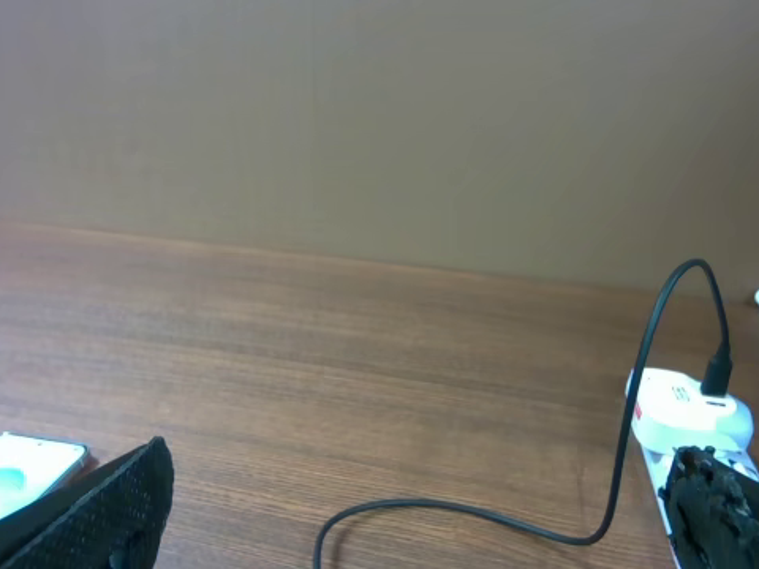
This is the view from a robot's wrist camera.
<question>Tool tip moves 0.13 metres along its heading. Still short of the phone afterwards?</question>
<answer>Yes.</answer>
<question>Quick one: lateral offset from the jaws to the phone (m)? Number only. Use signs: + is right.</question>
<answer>-0.250</answer>
